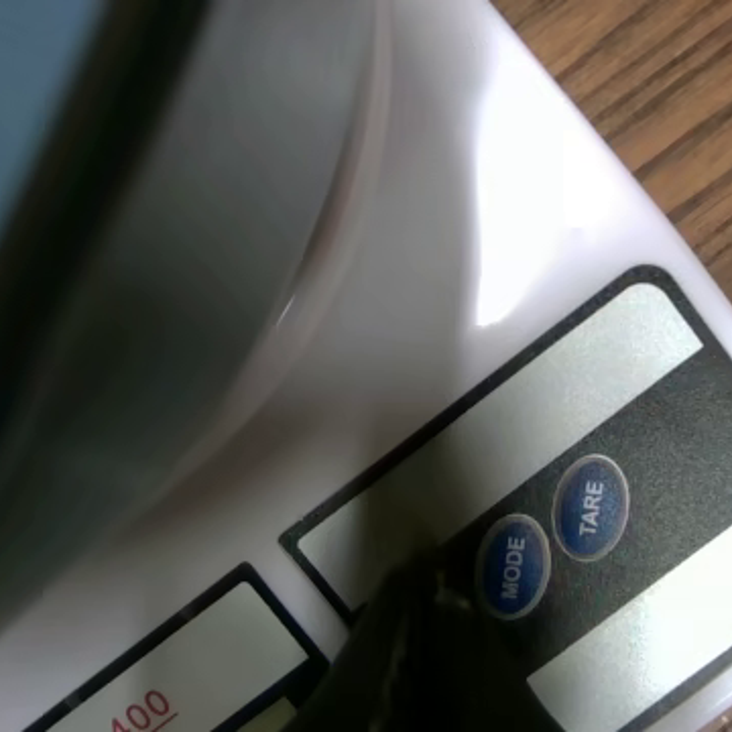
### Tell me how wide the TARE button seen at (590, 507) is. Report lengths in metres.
0.011 metres

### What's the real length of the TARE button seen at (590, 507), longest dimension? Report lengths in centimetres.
1.5 centimetres

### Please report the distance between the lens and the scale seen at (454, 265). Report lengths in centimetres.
9.6 centimetres

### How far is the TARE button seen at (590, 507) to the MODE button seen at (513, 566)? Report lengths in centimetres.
1.4 centimetres

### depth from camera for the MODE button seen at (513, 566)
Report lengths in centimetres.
9.7 centimetres

